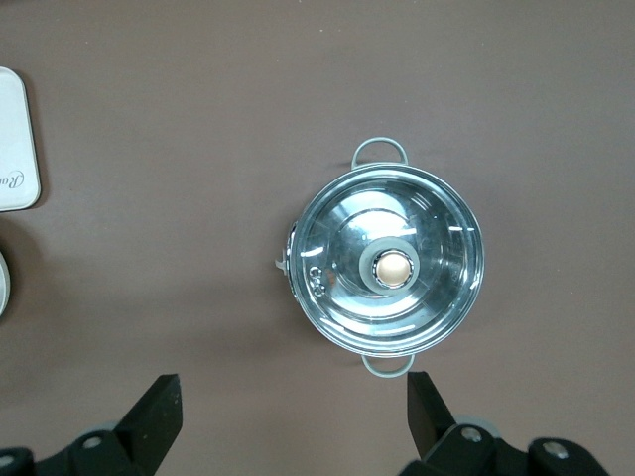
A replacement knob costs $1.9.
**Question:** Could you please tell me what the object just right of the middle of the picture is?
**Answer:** It is a pot with a clear lid and two looped handles.

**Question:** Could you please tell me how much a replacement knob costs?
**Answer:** $1.9

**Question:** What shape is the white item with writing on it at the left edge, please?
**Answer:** Rectangular with rounded corners

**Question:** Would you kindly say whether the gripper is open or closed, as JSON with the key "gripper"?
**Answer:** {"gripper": "open"}

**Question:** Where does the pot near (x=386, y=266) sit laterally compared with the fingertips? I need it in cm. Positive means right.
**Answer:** 8.9

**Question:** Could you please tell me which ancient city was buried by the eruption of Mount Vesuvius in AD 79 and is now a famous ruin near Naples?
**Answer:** Pompeii

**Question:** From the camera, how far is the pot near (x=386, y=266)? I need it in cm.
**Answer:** 43.6

